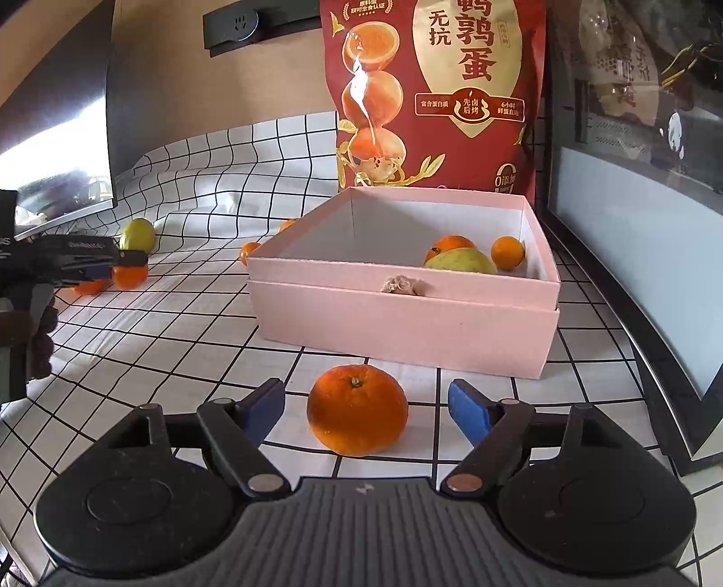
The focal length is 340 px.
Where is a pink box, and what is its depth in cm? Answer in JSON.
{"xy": [407, 325], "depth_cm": 19.7}
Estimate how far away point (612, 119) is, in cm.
24.4
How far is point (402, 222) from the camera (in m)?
0.360
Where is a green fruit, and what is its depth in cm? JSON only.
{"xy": [461, 262], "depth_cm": 20.7}
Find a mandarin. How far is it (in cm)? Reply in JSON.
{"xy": [356, 409], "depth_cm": 12.4}
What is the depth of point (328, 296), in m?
0.205
